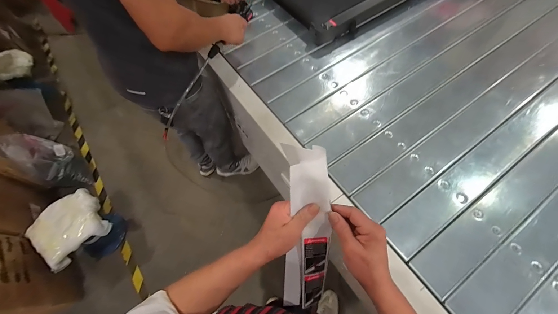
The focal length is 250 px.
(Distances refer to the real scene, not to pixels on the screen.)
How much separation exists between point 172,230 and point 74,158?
77.1 cm

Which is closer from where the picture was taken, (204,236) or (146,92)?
(146,92)

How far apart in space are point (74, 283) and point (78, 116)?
3.855 ft

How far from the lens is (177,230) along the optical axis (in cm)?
146.9

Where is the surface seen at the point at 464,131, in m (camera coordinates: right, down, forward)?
(0.555, -0.077, 0.736)

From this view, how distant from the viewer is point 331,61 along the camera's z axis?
93.8 centimetres

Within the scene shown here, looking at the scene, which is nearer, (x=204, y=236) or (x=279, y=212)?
(x=279, y=212)

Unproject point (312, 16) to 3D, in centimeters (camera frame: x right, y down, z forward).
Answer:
(16.7, -69.2, 121.4)

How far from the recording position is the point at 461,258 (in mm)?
595

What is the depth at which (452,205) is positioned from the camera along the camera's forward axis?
0.64m

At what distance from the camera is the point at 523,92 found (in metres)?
0.82

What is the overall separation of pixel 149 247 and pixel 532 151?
5.572 ft

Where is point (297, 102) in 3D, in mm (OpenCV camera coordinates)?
(65, -188, 843)

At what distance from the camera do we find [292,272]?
1.269ft

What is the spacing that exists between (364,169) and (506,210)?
1.171 ft

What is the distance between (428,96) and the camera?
809 mm

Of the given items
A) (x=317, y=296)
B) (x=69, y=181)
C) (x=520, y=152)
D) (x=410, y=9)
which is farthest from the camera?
(x=69, y=181)

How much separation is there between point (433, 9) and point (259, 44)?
0.74 meters

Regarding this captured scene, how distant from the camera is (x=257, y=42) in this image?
101.4cm

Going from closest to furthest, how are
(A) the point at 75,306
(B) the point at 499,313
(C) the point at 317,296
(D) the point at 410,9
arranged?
(C) the point at 317,296 < (B) the point at 499,313 < (D) the point at 410,9 < (A) the point at 75,306

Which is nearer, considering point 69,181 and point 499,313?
point 499,313

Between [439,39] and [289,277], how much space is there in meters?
1.11

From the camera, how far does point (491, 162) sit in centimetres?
70.1
